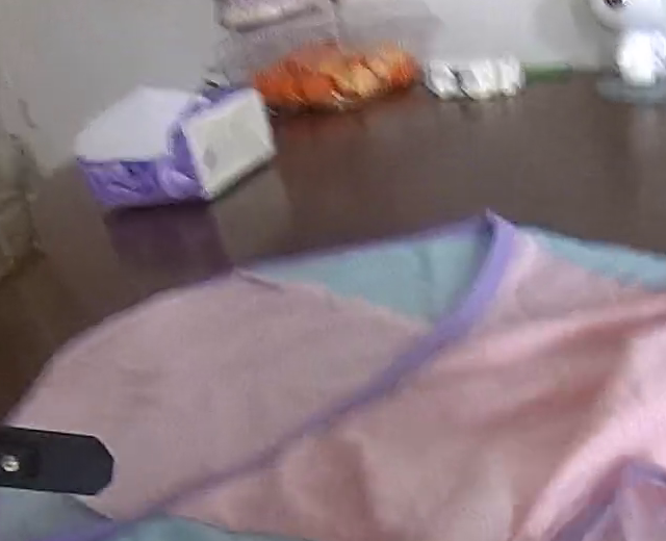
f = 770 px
does the surface at (113, 58) sit closer to the lens than the surface at (160, 517) does
(Y/N)
N
If I'm looking through this camera, how far away is the surface at (275, 441)?
The surface at (275, 441) sits about 11.9 inches away.
Find the depth of the surface at (288, 488).
10.8 inches from the camera.
